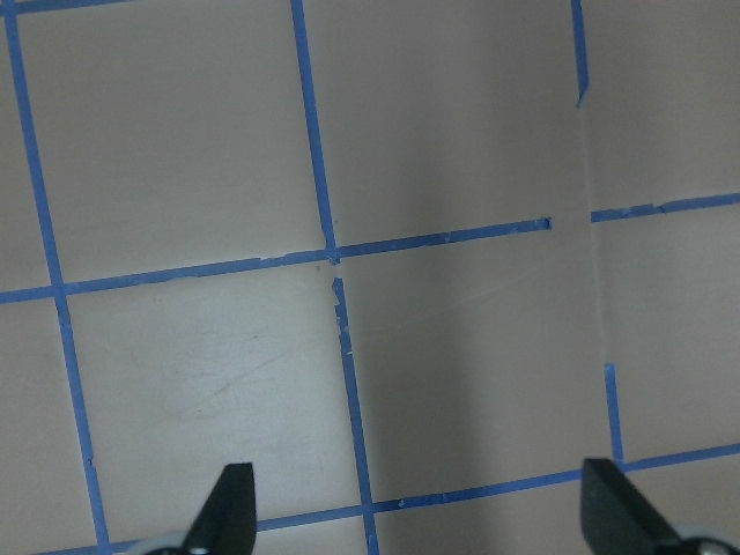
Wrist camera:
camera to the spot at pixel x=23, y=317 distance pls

I'd estimate 461mm.

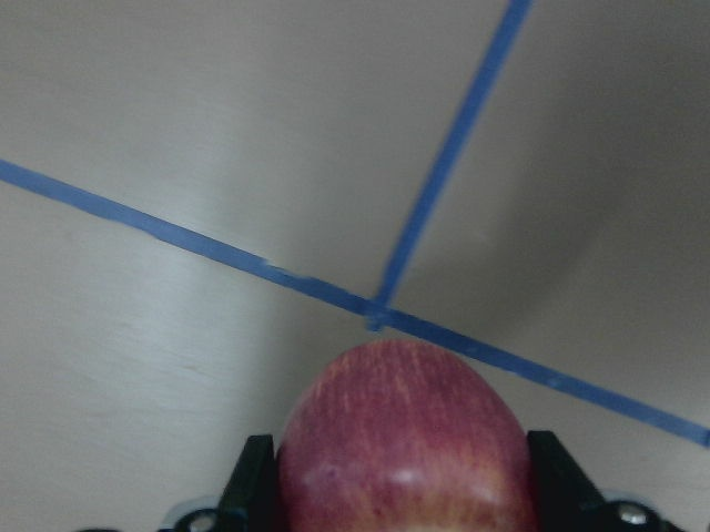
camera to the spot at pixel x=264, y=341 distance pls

I'd estimate 270mm.

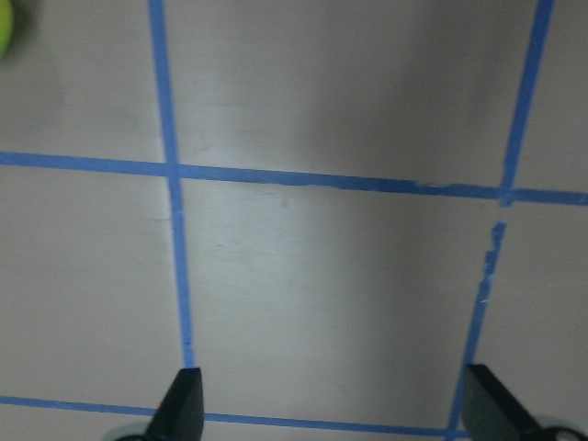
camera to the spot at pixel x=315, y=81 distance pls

I'd estimate 280mm.

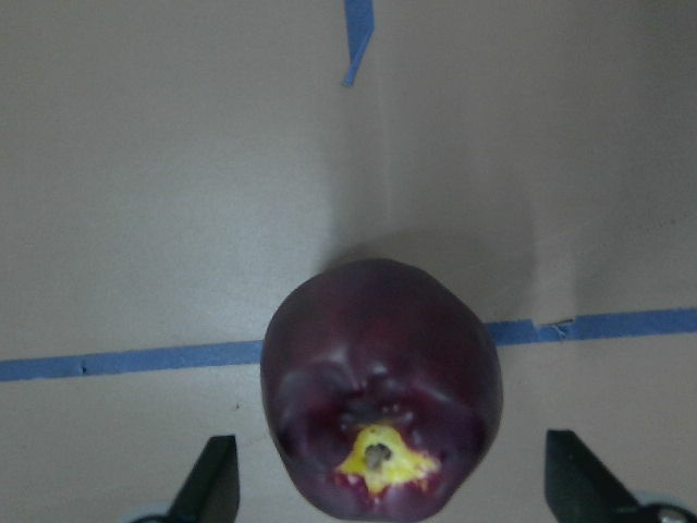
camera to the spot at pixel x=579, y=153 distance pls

I'd estimate 179mm.

